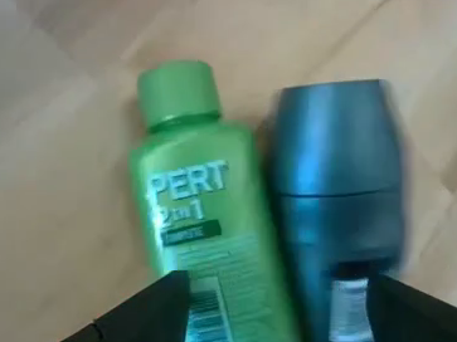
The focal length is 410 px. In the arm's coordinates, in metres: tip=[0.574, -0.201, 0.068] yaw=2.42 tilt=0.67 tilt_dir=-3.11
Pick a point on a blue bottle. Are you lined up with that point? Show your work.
Blue bottle: at (336, 164)
Where the gripper would land if lowered vertically: (255, 286)
Error right in the image ≈ 0.024 m
Error up in the image ≈ 0.037 m
Image right, in the arm's axes = (cos(yaw), sin(yaw)) = (cos(2.42), sin(2.42)) = (-0.751, 0.661)
Image up, in the arm's axes = (-sin(yaw), cos(yaw)) = (-0.661, -0.751)
Move = error right × image right + error up × image up = 0.024 × (-0.751, 0.661) + 0.037 × (-0.661, -0.751) = (-0.042, -0.012) m
Target = tip + move = (0.574, -0.201) + (-0.042, -0.012) = (0.532, -0.213) m
Length of the move = √((-0.042)² + (-0.012)²) = 0.044 m
Lined up (within 0.02 m)? 0.044 ≥ 0.02, so no
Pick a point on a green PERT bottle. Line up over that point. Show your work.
Green PERT bottle: at (210, 239)
Where the gripper would land if lowered vertically: (255, 286)
Error right in the image ≈ -0.014 m
Error up in the image ≈ 0.013 m
Image right, in the arm's axes = (cos(yaw), sin(yaw)) = (cos(2.42), sin(2.42)) = (-0.751, 0.661)
Image up, in the arm's axes = (-sin(yaw), cos(yaw)) = (-0.661, -0.751)
Move = error right × image right + error up × image up = -0.014 × (-0.751, 0.661) + 0.013 × (-0.661, -0.751) = (0.002, -0.019) m
Target = tip + move = (0.574, -0.201) + (0.002, -0.019) = (0.576, -0.220) m
Length of the move = √(0.002² + (-0.019)²) = 0.019 m
Lined up before the move (within 0.02 m)? 0.019 < 0.02, so yes
